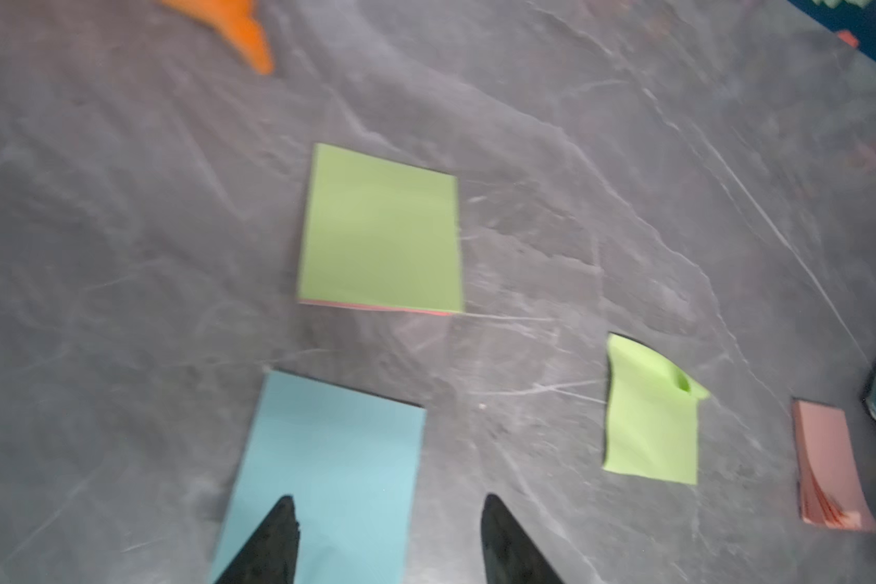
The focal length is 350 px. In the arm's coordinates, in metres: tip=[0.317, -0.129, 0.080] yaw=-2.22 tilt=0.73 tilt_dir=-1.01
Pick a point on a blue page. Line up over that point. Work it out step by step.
Blue page: at (334, 441)
Going straight down, the gripper lands at: (351, 465)
Gap right in the picture ≈ -0.008 m
Gap up in the picture ≈ 0.009 m
Picture right, in the arm's axes = (cos(yaw), sin(yaw)) = (cos(-2.22), sin(-2.22)) = (-0.605, -0.797)
Picture up, in the arm's axes = (-sin(yaw), cos(yaw)) = (0.797, -0.605)
Move = gap right × picture right + gap up × picture up = -0.008 × (-0.605, -0.797) + 0.009 × (0.797, -0.605) = (0.012, 0.001) m
Goal = tip + move = (0.317, -0.129) + (0.012, 0.001) = (0.329, -0.128) m
Distance to move = √(0.012² + 0.001²) = 0.012 m
Lined up to begin with (within 0.02 m)? 0.012 < 0.02, so yes
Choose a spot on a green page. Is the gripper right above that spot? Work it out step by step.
Green page: at (382, 241)
Going straight down, the gripper lands at: (351, 465)
Gap right in the picture ≈ 0.010 m
Gap up in the picture ≈ 0.097 m
Picture right, in the arm's axes = (cos(yaw), sin(yaw)) = (cos(-2.22), sin(-2.22)) = (-0.605, -0.797)
Picture up, in the arm's axes = (-sin(yaw), cos(yaw)) = (0.797, -0.605)
Move = gap right × picture right + gap up × picture up = 0.010 × (-0.605, -0.797) + 0.097 × (0.797, -0.605) = (0.071, -0.067) m
Goal = tip + move = (0.317, -0.129) + (0.071, -0.067) = (0.388, -0.196) m
Distance to move = √(0.071² + (-0.067)²) = 0.098 m
Lined up (within 0.02 m)? 0.098 ≥ 0.02, so no
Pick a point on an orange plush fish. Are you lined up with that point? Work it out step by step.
Orange plush fish: at (243, 27)
Going straight down, the gripper lands at: (351, 465)
Gap right in the picture ≈ -0.054 m
Gap up in the picture ≈ 0.166 m
Picture right, in the arm's axes = (cos(yaw), sin(yaw)) = (cos(-2.22), sin(-2.22)) = (-0.605, -0.797)
Picture up, in the arm's axes = (-sin(yaw), cos(yaw)) = (0.797, -0.605)
Move = gap right × picture right + gap up × picture up = -0.054 × (-0.605, -0.797) + 0.166 × (0.797, -0.605) = (0.165, -0.057) m
Goal = tip + move = (0.317, -0.129) + (0.165, -0.057) = (0.482, -0.186) m
Distance to move = √(0.165² + (-0.057)²) = 0.175 m
Lined up (within 0.02 m)? 0.175 ≥ 0.02, so no
